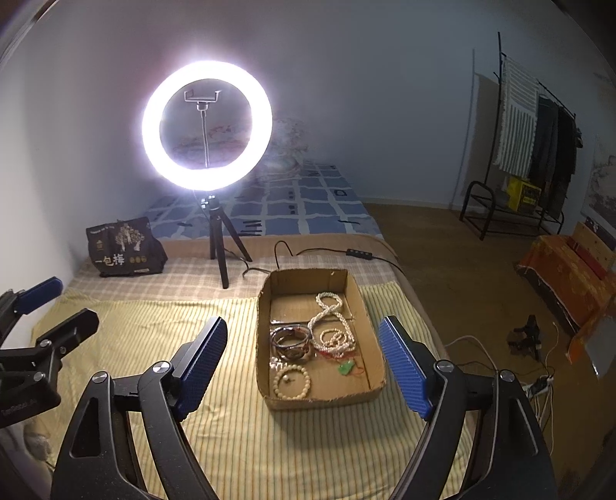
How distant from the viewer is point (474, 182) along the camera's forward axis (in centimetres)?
139.9

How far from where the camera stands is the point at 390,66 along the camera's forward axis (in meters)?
1.198

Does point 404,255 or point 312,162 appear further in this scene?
point 312,162

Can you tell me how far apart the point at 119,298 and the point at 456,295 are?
50.94 inches

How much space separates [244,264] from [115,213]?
0.645 metres

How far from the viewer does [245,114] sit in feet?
1.209

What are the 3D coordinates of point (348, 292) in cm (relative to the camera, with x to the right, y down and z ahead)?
(9.1, 7.5, 46.5)

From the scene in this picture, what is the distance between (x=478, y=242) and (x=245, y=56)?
2.103 metres

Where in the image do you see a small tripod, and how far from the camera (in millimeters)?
[220, 246], 499 millimeters

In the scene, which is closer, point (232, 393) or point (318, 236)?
point (232, 393)

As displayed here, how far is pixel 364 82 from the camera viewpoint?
4.231 feet

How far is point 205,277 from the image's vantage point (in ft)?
1.754

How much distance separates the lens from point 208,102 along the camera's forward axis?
33.2 centimetres

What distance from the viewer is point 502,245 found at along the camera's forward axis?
1.342 m

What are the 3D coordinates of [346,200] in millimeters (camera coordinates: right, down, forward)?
(192, -243, 1017)

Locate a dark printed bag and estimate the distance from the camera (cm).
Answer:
[125,248], 49.2 cm

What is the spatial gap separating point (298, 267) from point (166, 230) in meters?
0.531

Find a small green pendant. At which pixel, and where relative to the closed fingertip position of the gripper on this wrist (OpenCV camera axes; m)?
(345, 367), offset (0.066, 0.141, 0.210)

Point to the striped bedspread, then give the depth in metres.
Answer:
(154,319), 0.411 metres

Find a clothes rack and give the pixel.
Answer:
[535, 154]

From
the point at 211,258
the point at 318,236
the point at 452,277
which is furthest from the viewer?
the point at 452,277

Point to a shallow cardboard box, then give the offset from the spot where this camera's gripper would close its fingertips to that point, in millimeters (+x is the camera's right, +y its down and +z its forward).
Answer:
(362,313), offset (100, 62, 258)

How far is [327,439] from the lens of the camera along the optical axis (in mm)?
251
